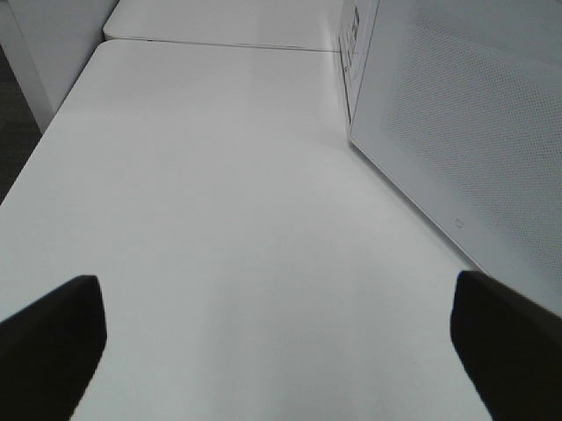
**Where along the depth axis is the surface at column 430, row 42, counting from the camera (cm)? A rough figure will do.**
38

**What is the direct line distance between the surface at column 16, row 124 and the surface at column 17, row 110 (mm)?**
84

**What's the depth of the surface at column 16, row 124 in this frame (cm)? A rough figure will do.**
152

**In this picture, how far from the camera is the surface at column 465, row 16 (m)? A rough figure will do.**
0.34

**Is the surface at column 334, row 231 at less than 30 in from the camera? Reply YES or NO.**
YES.

